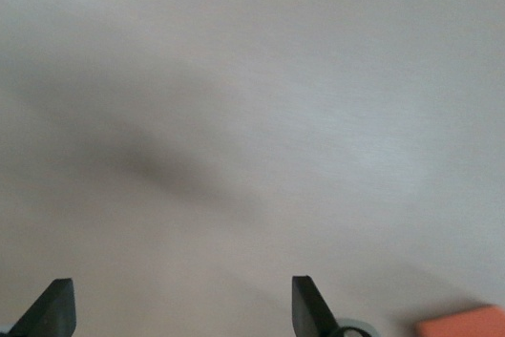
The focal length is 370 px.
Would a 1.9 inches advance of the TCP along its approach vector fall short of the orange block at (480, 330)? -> yes
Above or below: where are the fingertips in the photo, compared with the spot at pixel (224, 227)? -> below
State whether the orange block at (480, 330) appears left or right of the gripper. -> right
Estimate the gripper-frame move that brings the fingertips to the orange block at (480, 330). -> right by 8.3 inches, down by 3.4 inches and forward by 3.7 inches
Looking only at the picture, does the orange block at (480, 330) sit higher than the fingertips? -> no
